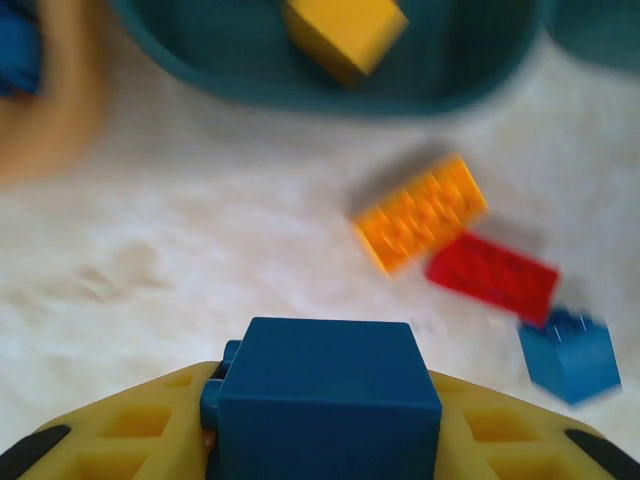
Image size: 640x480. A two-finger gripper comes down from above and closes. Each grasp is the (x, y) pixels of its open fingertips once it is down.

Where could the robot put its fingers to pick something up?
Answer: [[413, 296], [487, 218]]

